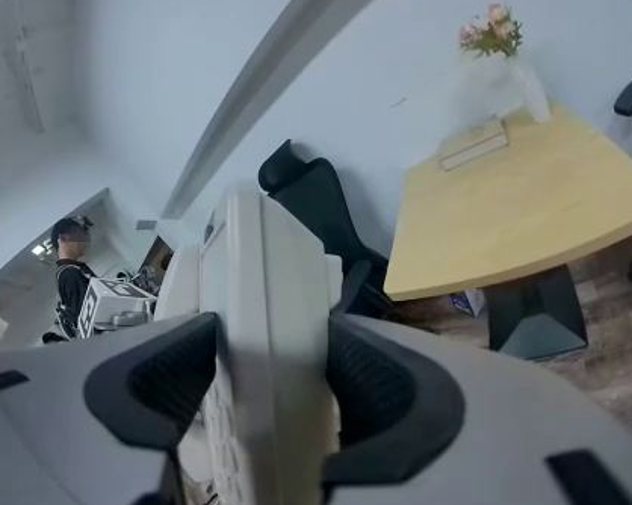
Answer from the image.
does the spot at 194,142 sit further than 200 centimeters away from the lens nope
What's the z-distance of the spot at 275,381 from the camera? Report lengths in cm. Roughly is fine. Somewhere near 8 centimeters.
Which is nearer in depth, the spot at 475,106 or the spot at 278,12? The spot at 278,12 is nearer the lens.
What depth does the camera see the spot at 419,14 at? Report lengths in cm. Roughly is fine. It's about 48 centimeters away.
Need depth of the spot at 422,319 from the camera. Report lengths in cm. Roughly is fine. The spot at 422,319 sits about 130 centimeters away.
Tell me how far it is between the spot at 419,14 and the spot at 422,319. Report lengths in cm. Roughly is fine. About 142 centimeters, straight-line.
Distance of the spot at 360,100 from the lens? Report lengths in cm. Roughly is fine. 78 centimeters.
